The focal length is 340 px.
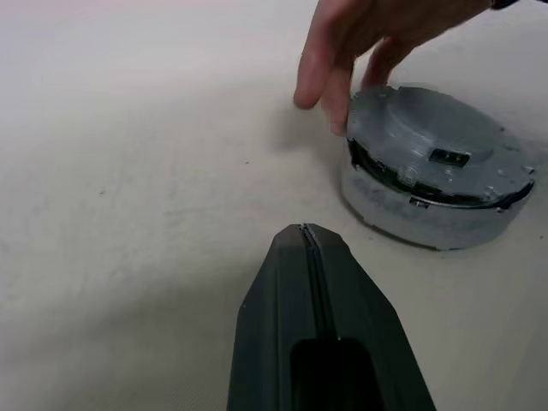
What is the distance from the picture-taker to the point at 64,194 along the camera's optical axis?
0.185 m

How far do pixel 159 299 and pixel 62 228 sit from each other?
69mm

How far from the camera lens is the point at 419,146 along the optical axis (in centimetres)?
14.5

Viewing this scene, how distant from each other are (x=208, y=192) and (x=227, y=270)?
0.179 ft

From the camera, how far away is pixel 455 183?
5.36 inches

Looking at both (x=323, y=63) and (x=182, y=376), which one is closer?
(x=182, y=376)

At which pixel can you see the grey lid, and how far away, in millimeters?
(424, 141), 145 millimeters

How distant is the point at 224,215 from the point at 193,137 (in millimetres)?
77

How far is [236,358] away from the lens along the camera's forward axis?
6.2cm

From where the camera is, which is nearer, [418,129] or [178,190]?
[418,129]

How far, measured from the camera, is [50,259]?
153 mm

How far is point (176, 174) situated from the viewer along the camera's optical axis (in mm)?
201

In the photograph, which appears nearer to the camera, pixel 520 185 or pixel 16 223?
pixel 520 185

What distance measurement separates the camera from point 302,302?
2.50 inches

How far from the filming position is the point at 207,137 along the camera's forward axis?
22.8 centimetres

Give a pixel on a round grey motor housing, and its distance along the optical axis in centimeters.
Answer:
(428,215), 14.2 centimeters

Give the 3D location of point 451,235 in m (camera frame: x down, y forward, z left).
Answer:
(0.012, 0.147, -0.078)

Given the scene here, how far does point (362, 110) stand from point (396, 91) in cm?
2.9

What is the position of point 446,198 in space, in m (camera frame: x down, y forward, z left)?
(-0.004, 0.135, -0.070)
